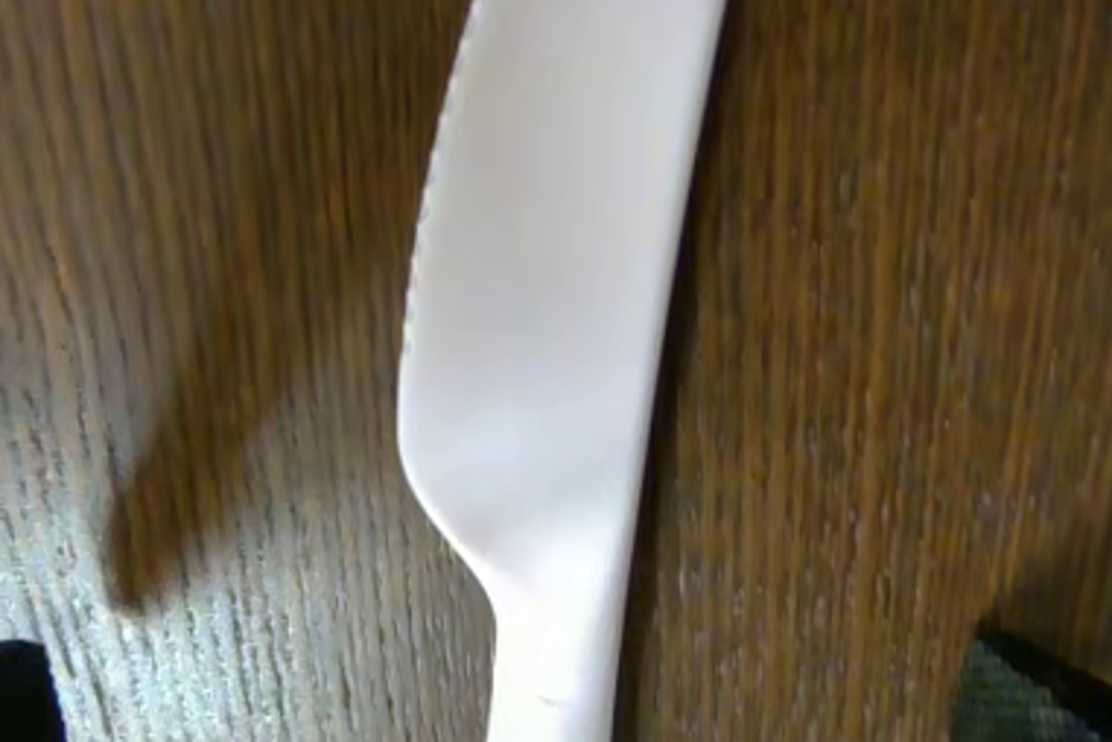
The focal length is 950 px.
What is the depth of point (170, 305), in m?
0.087
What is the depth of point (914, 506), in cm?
8.9
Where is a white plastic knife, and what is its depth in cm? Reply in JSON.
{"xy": [564, 141], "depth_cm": 7.6}
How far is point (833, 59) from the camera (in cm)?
7.3
